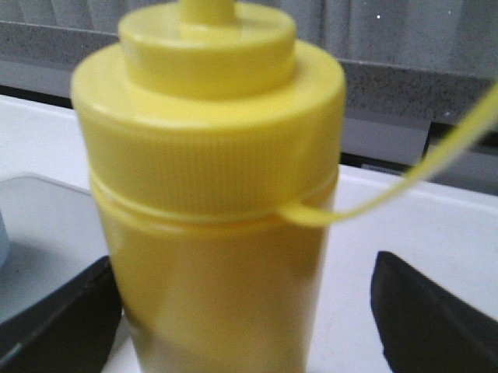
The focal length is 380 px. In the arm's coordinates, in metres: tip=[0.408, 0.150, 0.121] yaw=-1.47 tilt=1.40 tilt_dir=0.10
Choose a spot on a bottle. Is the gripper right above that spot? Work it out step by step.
Bottle: pixel (212, 113)
Spot straight below the gripper: (256, 282)
Offset right in the picture ~ -0.007 m
Offset up in the picture ~ -0.023 m (measured parallel to the ground, though from here the point appears above the landing spot)
Picture right, in the arm's axes = (cos(yaw), sin(yaw)) = (cos(-1.47), sin(-1.47)) = (0.101, -0.995)
Picture up, in the arm's axes = (-sin(yaw), cos(yaw)) = (0.995, 0.101)
Move = offset right * picture right + offset up * picture up = -0.007 * (0.101, -0.995) + (-0.023) * (0.995, 0.101) = (-0.024, 0.005) m
Goal = tip + move = (0.408, 0.150) + (-0.024, 0.005) = (0.384, 0.155) m
Length of the move = sqrt((-0.024)**2 + 0.005**2) = 0.025 m
Lined up (within 0.02 m)? 0.025 >= 0.02, so no
